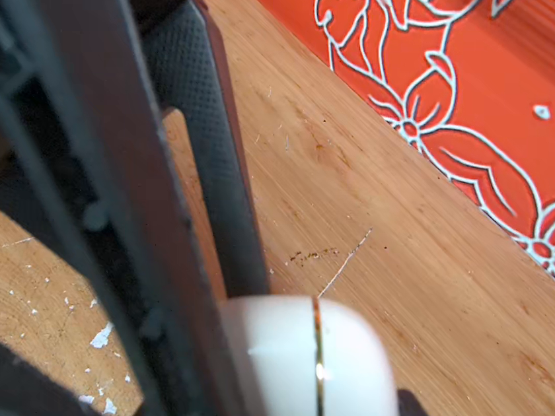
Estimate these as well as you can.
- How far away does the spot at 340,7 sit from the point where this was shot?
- About 67.3 centimetres from the camera.
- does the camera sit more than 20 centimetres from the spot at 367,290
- yep
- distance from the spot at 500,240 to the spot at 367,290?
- I'd say 24.7 centimetres.
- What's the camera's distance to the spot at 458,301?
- 48.2 centimetres from the camera.
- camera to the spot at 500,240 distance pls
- About 57.9 centimetres.
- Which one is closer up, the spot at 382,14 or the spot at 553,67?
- The spot at 553,67, it seems.
